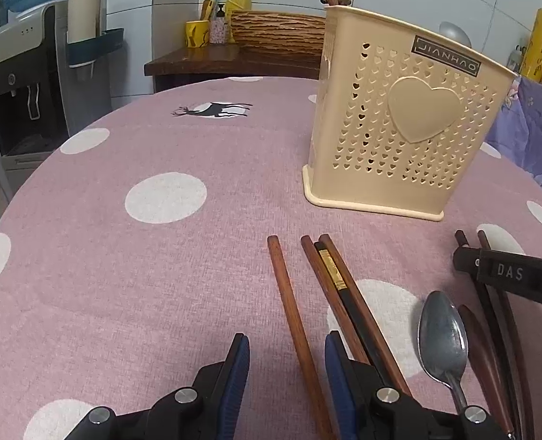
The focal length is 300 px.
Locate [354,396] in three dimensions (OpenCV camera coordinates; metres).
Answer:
(0.024, 0.051, 0.072)

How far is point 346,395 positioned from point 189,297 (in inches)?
4.54

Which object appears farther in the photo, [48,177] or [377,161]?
[48,177]

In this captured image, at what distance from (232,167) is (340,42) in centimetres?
15.4

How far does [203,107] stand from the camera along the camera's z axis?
0.397m

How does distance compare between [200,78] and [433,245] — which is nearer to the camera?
[433,245]

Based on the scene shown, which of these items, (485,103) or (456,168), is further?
(456,168)

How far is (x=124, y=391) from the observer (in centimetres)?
11.7

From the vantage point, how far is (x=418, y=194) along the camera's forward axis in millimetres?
228

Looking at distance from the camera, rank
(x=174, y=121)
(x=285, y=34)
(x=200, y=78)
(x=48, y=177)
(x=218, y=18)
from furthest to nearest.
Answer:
(x=218, y=18) > (x=200, y=78) > (x=285, y=34) > (x=174, y=121) > (x=48, y=177)

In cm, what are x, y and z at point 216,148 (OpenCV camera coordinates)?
(-5.7, -7.6, 30.1)

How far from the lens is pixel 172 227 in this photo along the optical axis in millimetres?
207

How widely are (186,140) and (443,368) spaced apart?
315 mm

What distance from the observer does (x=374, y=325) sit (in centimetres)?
15.3

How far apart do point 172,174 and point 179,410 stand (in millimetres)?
227

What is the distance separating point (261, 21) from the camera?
660 millimetres

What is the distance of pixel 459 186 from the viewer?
0.995 feet

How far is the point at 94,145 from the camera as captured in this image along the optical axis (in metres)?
0.307

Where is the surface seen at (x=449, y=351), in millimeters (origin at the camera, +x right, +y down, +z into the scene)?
(99, 70, 129)

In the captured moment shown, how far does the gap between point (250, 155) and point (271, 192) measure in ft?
0.212

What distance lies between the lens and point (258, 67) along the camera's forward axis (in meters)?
0.703

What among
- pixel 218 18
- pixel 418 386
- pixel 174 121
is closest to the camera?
pixel 418 386

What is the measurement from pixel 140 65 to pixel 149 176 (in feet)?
2.410
